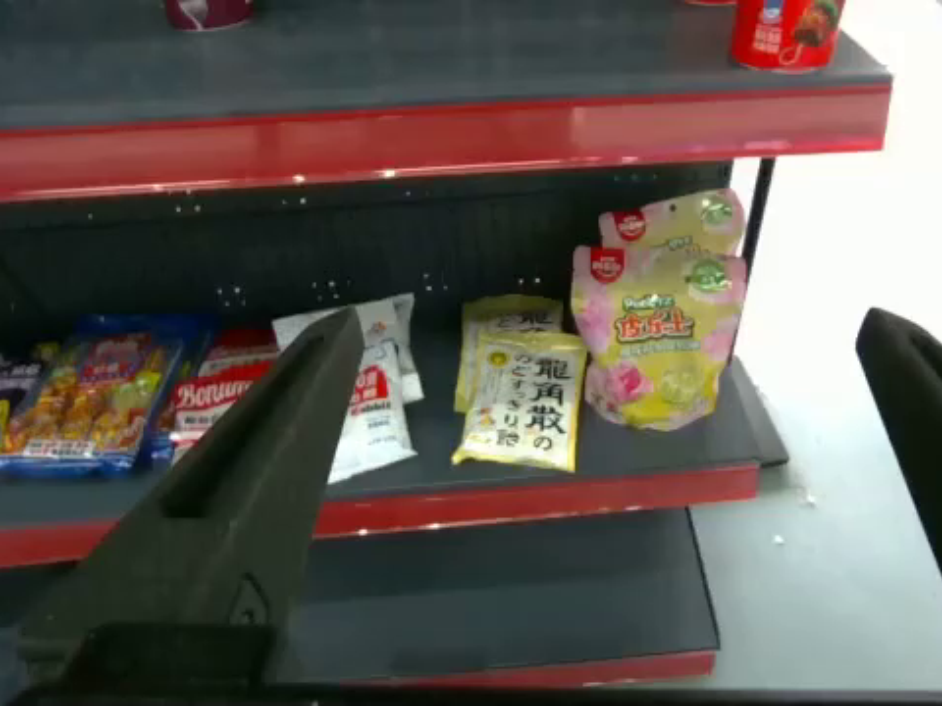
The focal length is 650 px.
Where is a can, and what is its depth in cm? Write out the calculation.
Pixel: (770, 42)
Opposite edges: (734, 36), (837, 36)
Size in the image = 837 − 734 = 103 px
Real size ≈ 6.0 cm
Distance from the camera = focal length × real size / size in the image = 650 × 6.0 / 103 = 37.9 cm
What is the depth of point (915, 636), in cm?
113.9
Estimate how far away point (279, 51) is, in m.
0.449
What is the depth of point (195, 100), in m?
0.386
